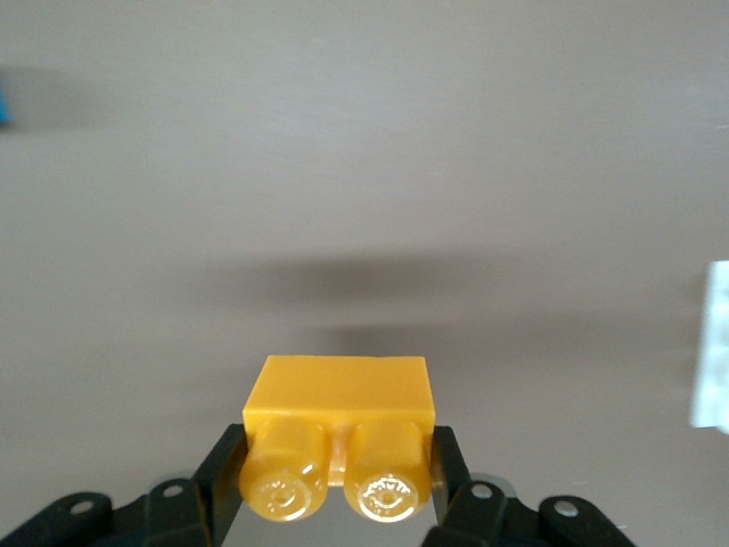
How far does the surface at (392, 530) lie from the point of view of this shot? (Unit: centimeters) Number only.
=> 32.7
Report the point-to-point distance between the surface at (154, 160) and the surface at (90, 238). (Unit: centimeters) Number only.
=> 6.3
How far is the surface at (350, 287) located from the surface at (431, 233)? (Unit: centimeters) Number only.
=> 6.3
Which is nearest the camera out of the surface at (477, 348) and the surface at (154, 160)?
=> surface at (154, 160)
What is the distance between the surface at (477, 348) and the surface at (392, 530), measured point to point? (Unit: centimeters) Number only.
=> 15.3
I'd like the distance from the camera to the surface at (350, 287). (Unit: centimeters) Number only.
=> 28.6
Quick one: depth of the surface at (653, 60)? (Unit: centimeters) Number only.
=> 27.1
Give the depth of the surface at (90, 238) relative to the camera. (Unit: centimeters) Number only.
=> 26.6
